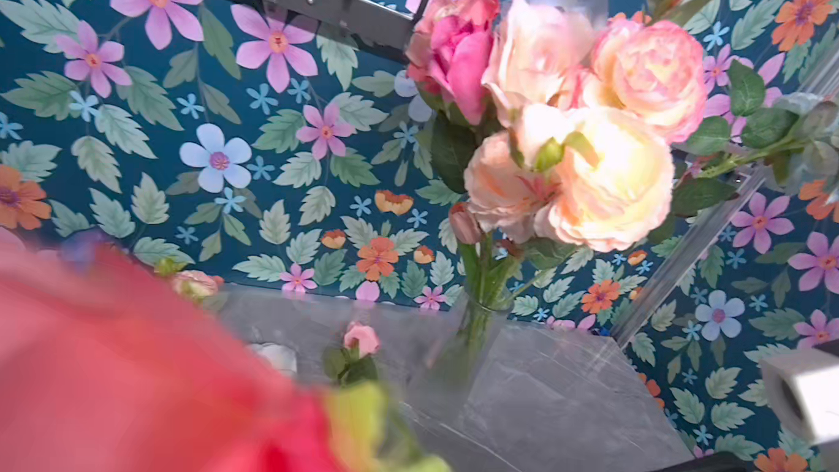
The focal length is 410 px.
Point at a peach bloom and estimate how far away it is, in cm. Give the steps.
Location: (646, 61)
Endpoints: (600, 34), (704, 105)
Size in the image = √((704 - 600)² + (105 - 34)²) = 126 px
Physical size ≈ 7.0 cm
Distance from the camera = focal length × physical size / size in the image = 410 × 7.0 / 126 = 22.8 cm
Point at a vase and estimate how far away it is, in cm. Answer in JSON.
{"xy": [462, 334], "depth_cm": 53.1}
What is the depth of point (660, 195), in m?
0.213
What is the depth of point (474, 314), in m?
0.499
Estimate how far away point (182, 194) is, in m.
0.561
